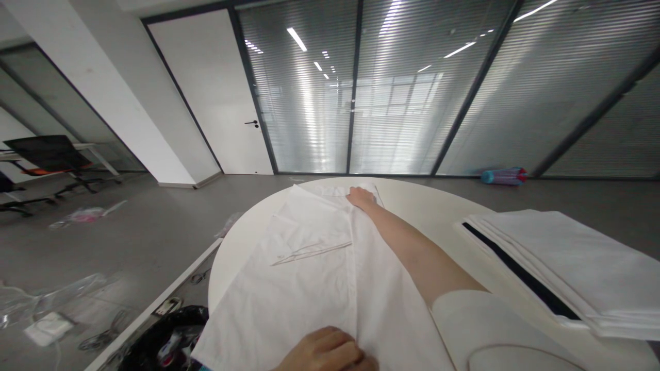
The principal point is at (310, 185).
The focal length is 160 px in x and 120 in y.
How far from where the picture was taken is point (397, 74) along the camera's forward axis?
5.57m

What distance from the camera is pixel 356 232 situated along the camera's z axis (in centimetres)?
42.6

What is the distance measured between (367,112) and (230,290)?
6.88 metres

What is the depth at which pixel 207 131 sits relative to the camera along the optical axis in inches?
89.53

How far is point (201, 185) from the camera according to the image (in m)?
2.44

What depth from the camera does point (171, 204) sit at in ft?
6.75

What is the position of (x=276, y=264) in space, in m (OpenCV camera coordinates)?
(-0.078, 0.239, 0.373)

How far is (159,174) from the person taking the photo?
8.182ft

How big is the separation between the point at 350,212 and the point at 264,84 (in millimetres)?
2168

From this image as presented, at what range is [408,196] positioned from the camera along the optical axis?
587 mm

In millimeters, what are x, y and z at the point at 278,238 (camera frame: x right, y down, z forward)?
(-89, 189, 444)

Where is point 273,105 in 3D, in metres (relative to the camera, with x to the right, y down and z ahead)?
(-0.529, -1.526, 2.335)

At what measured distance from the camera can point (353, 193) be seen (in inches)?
22.04

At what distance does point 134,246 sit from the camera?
1365mm
